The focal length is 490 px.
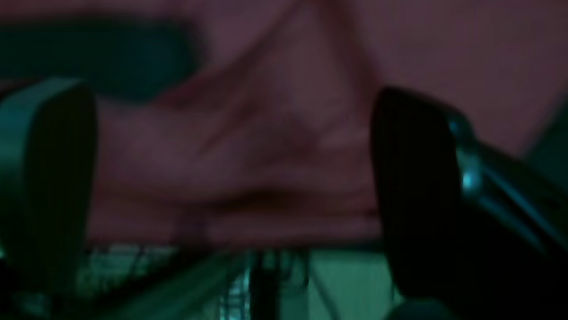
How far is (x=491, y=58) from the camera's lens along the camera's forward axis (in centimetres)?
20.2

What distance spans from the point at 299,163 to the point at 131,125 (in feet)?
0.24

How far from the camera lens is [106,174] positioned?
0.21 m

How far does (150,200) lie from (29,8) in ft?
0.38

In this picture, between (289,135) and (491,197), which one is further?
(289,135)

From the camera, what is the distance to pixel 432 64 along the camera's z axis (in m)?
0.20

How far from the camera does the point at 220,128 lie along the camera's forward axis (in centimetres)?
20.8

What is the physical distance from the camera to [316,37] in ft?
0.68

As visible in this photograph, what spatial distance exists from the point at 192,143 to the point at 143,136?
0.02 m

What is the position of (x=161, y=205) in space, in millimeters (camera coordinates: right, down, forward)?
(-53, 20, 208)

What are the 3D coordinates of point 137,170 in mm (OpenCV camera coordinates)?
(-63, 4, 205)

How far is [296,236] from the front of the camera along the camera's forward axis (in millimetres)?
205

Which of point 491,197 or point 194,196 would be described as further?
point 194,196

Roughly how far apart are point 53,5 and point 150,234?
4.74 inches

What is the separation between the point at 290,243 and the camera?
208mm

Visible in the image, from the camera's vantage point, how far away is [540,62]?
0.20 m

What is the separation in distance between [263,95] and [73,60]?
0.310ft

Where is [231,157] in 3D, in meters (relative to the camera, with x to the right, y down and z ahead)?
(-0.023, -0.001, 0.206)

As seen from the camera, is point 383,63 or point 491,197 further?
point 383,63

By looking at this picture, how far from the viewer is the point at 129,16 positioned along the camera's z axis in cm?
22.0
